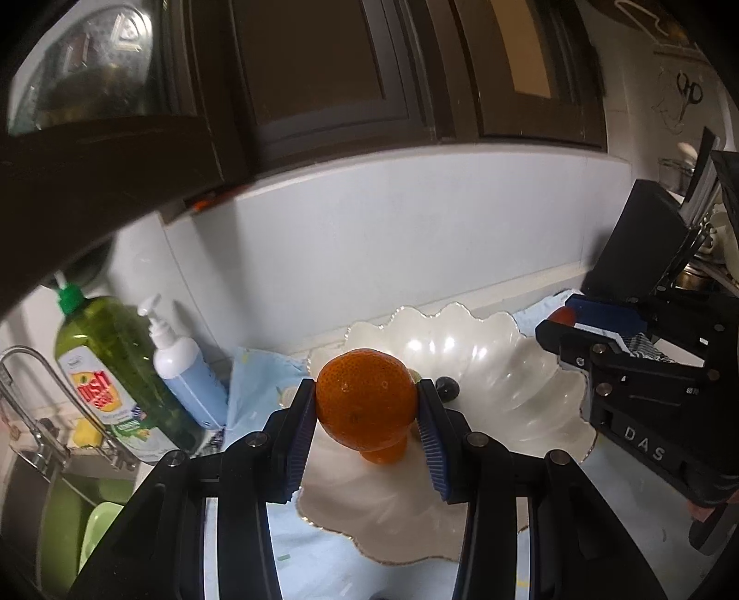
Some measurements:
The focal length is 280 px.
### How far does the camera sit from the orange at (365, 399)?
10.2 cm

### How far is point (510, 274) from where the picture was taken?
37.3 cm

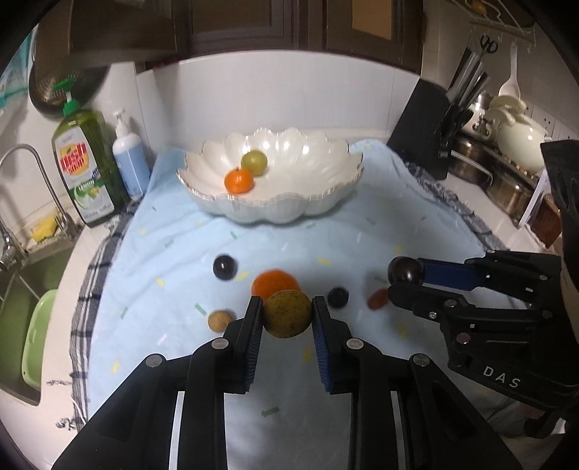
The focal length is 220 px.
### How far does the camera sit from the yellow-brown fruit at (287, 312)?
10.5 cm

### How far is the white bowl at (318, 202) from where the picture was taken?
25.0 cm

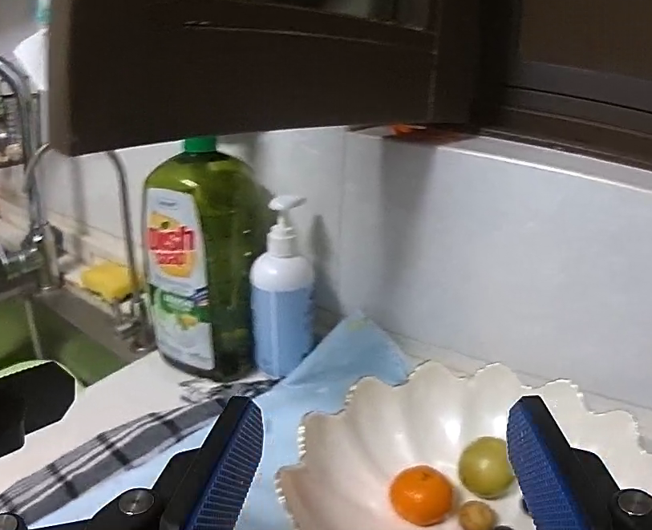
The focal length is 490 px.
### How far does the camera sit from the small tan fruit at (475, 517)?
30.1 cm

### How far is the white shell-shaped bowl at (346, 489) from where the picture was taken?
33.6 cm

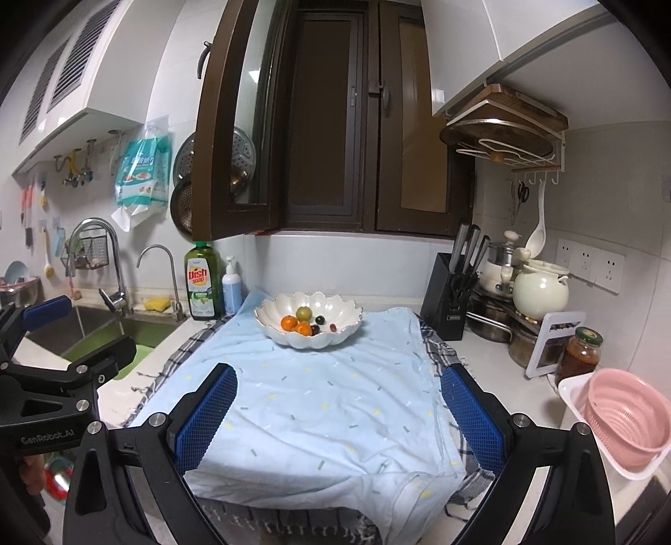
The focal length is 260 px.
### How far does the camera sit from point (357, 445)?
33.0 cm

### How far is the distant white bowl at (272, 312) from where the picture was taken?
72.0 cm

